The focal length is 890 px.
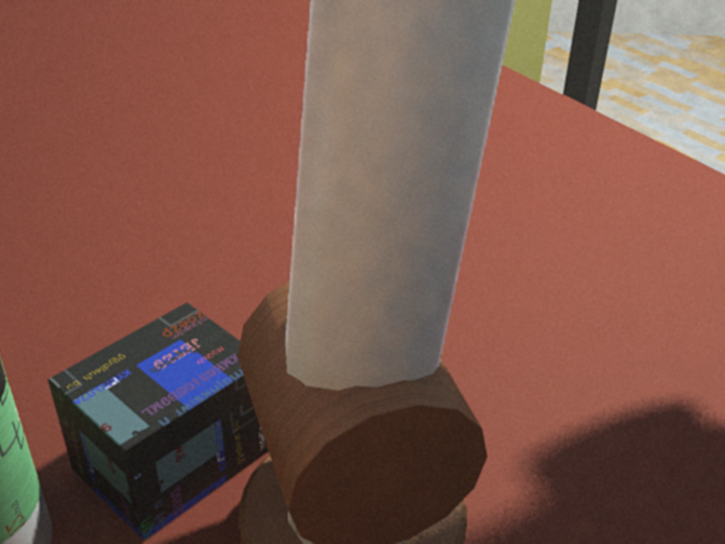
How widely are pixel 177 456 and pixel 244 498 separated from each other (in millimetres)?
49

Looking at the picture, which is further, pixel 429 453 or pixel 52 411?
pixel 52 411

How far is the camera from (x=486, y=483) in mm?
608

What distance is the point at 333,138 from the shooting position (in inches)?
14.41

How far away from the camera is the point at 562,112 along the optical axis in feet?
3.420

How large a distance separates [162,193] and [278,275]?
0.590 feet

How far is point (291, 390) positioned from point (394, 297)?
0.087 m

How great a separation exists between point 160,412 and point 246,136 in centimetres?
50.2

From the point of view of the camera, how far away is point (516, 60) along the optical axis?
160.8cm

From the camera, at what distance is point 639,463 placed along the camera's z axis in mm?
623

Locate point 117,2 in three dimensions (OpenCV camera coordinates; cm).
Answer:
(-35.0, -38.4, 128.4)

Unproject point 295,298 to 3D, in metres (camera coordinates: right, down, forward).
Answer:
(-0.033, 0.013, 0.433)

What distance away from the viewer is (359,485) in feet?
1.462

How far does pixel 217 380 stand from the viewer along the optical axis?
1.838 ft

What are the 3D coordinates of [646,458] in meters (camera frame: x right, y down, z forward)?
(0.201, 0.131, 0.627)

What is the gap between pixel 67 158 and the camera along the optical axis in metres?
0.939

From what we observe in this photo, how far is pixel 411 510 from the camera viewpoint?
1.551 feet

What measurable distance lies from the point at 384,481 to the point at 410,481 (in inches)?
0.60

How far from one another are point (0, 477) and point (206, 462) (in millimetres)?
128
